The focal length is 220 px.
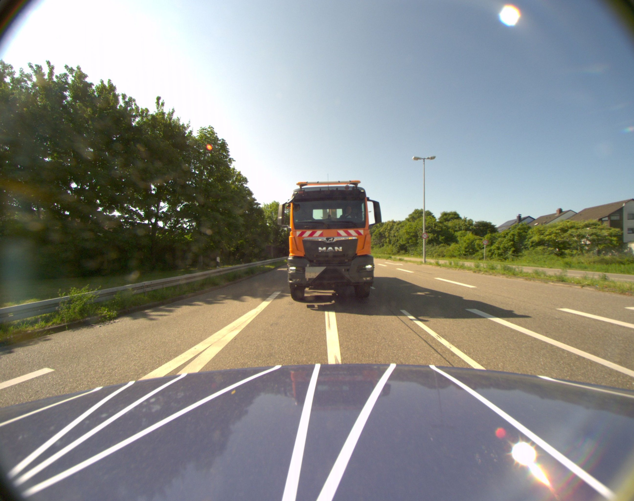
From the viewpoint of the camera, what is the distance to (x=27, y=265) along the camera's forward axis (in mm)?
12830

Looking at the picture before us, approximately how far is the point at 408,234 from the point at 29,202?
5663 cm

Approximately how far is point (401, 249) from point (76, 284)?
68852mm

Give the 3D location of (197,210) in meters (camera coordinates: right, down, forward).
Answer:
(-8.69, -3.04, 16.02)

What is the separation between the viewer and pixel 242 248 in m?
27.0

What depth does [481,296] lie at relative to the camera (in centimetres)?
746

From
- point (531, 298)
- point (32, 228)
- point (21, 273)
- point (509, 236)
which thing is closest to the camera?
point (531, 298)

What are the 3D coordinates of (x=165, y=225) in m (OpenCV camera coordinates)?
(-12.56, -2.24, 18.34)

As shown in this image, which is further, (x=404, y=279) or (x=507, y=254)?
(x=507, y=254)

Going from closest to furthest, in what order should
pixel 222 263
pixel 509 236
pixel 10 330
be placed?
pixel 10 330, pixel 222 263, pixel 509 236

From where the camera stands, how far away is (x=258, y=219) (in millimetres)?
25989

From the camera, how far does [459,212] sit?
63.1 m

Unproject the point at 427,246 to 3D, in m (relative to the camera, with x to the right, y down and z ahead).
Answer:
(23.52, -1.29, 48.09)

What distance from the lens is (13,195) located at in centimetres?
1009

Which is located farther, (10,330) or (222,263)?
(222,263)

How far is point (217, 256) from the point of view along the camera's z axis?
25505mm

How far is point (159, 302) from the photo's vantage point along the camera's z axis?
7.16 meters

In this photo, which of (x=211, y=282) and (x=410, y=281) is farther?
(x=410, y=281)

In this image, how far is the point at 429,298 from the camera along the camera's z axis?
24.2ft

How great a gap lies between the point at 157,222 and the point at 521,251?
38.7 meters

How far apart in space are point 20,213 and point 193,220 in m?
8.05

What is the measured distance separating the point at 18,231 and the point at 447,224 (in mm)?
65041

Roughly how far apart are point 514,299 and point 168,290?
1144cm
